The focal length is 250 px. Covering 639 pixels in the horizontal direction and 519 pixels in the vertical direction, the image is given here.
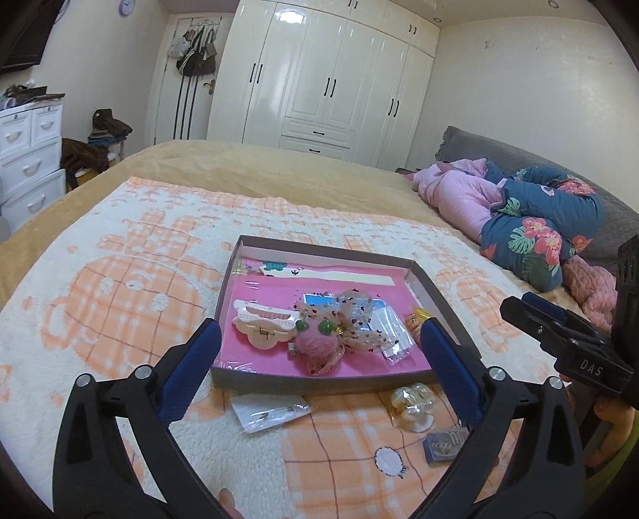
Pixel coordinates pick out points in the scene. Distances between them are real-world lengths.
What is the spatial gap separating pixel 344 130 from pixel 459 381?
2.80m

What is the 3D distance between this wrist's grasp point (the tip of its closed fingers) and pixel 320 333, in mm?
97

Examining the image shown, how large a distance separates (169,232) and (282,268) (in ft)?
0.69

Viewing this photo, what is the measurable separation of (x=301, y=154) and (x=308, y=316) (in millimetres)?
1458

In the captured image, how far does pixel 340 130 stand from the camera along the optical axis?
2465 mm

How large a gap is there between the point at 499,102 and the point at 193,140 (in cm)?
245.4

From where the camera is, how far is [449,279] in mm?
459

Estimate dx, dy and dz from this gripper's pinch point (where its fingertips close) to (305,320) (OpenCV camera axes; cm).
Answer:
(-1.3, 2.9, 10.2)

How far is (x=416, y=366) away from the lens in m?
0.26

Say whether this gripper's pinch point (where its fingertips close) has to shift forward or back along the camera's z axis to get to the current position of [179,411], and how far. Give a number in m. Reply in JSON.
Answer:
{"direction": "back", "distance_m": 0.070}

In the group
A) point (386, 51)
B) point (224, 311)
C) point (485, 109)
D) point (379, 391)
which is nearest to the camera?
point (379, 391)

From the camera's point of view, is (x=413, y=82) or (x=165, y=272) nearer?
(x=165, y=272)

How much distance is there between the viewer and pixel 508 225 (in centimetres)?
63.9

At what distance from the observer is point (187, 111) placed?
92.17 inches

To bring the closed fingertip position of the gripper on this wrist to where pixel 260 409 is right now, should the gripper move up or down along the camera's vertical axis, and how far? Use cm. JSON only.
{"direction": "down", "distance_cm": 9.5}

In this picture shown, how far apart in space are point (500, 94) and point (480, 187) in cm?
157.1

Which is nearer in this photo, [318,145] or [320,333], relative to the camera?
[320,333]

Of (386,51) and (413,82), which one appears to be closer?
(386,51)

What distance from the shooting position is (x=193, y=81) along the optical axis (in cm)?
213.8

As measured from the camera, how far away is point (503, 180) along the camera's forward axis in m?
0.72

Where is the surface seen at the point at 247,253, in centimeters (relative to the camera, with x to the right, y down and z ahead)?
(-10.7, -0.2, 36.1)

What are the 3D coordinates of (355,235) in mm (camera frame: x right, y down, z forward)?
(77, -40, 519)

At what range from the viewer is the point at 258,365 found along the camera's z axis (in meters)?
0.22

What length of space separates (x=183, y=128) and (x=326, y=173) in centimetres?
249.5

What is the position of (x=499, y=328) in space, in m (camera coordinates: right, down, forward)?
(0.330, 0.136, 0.346)

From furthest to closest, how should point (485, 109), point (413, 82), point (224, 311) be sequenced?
point (413, 82)
point (485, 109)
point (224, 311)

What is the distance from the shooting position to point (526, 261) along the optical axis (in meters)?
0.56
